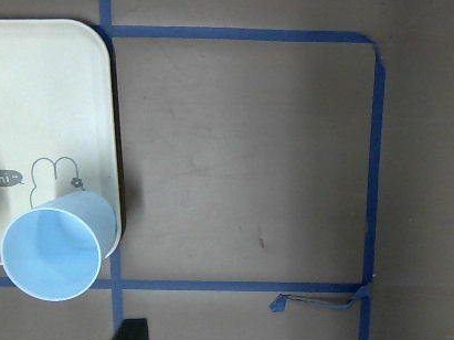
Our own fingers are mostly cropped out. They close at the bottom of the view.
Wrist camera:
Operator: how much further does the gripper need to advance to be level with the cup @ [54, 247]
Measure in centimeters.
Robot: 28.4 cm
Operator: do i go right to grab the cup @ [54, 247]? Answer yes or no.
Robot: no
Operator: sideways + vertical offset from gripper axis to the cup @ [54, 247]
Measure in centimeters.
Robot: 20.2 cm to the left, then 6.4 cm down
